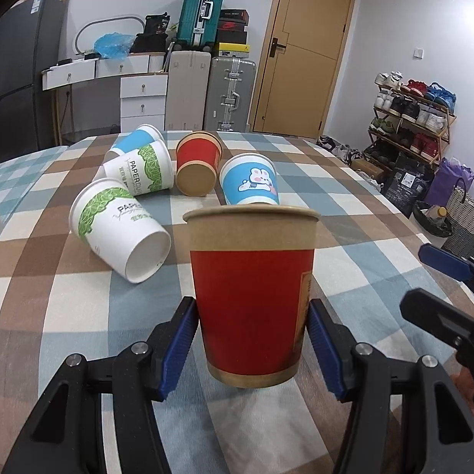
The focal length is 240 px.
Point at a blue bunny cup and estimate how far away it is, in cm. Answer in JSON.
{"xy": [250, 180], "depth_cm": 27.7}
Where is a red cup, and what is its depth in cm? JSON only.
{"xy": [252, 295], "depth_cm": 9.7}
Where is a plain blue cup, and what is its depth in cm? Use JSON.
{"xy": [135, 139], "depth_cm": 34.1}
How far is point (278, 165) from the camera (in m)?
0.513
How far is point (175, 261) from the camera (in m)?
0.247
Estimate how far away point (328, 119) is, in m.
2.725
